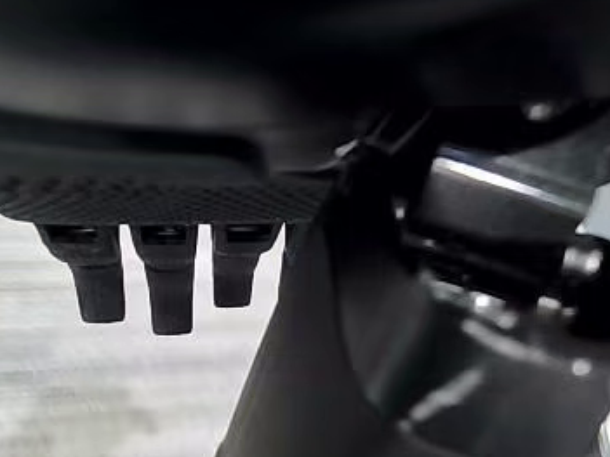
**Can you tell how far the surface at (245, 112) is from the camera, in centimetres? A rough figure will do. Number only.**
6

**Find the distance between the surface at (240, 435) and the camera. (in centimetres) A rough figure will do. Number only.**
9

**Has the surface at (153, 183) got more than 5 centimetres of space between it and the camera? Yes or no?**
yes

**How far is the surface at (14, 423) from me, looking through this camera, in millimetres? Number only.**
519

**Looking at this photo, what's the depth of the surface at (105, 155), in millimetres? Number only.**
66

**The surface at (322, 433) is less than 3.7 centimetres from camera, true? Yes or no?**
no

